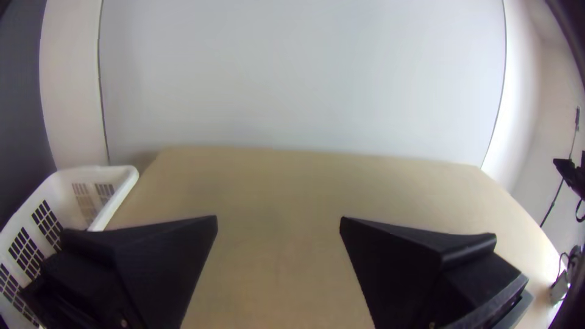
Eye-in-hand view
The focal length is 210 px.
[request] Find the distance between the spot at pixel (217, 53) and the spot at pixel (119, 147). Report lengths in cm.
[reply] The 3D distance between the spot at pixel (217, 53) and the spot at pixel (119, 147) comes to 52.0 cm.
[request] Camera-to-spot at pixel (380, 280) range? Report lengths in cm.
[reply] The range from the camera to the spot at pixel (380, 280) is 6.7 cm.
[request] How far away from the viewer does the spot at pixel (180, 14) sit? Report lengths in cm.
[reply] From the lens, the spot at pixel (180, 14) is about 45.5 cm away.
[request] Say how far the spot at pixel (334, 28) is from the spot at pixel (342, 170). Report lengths in cm.
[reply] The spot at pixel (342, 170) lies at a distance from the spot at pixel (334, 28) of about 41.9 cm.
[request] which one closer to camera, the spot at pixel (217, 263) or the spot at pixel (217, 53)?
[reply] Between the spot at pixel (217, 263) and the spot at pixel (217, 53), the one that comes first in depth is the spot at pixel (217, 263).
[request] Report the depth value at the spot at pixel (334, 28). Report lengths in cm.
[reply] From the lens, the spot at pixel (334, 28) is about 50.4 cm away.
[request] how much deeper in the frame is the spot at pixel (119, 147) than the spot at pixel (342, 170)
Report lengths in cm.
[reply] The camera's distance to the spot at pixel (119, 147) is greater than its distance to the spot at pixel (342, 170) by 15.3 cm.
[request] Between the spot at pixel (217, 263) and the spot at pixel (180, 14), how far is it? Report lengths in cm.
[reply] In the real scene, the spot at pixel (180, 14) and the spot at pixel (217, 263) are separated by 66.0 cm, point to point.
